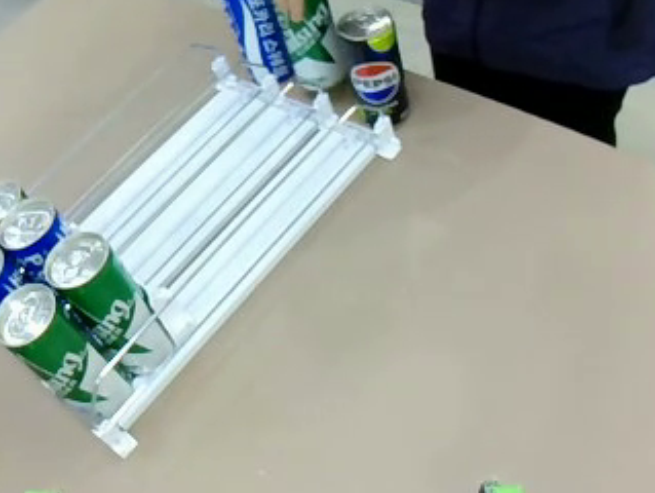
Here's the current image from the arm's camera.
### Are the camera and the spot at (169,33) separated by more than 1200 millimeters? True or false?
false

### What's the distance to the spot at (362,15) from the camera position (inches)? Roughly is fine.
about 26 inches

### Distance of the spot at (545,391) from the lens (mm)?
about 530 millimeters

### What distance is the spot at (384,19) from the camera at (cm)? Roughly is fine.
about 65 centimeters

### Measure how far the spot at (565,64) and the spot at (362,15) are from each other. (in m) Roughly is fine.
about 0.30 meters

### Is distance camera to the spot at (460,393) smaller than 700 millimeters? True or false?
true

